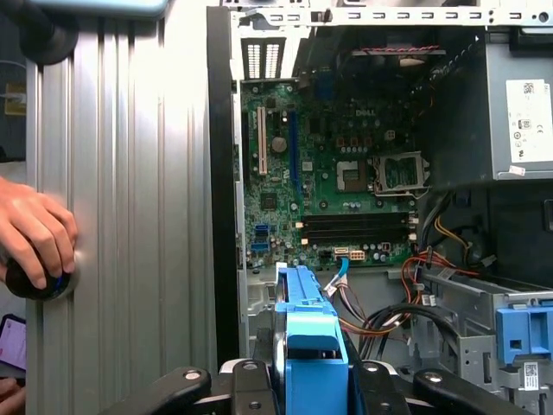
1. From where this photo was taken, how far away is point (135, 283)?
45.0 cm
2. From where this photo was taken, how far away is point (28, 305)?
44.1 cm
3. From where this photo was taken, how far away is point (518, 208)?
41.3 cm
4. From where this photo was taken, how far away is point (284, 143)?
44.0 cm
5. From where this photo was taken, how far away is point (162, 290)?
45.1 cm
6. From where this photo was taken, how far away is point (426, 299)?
42.0 cm
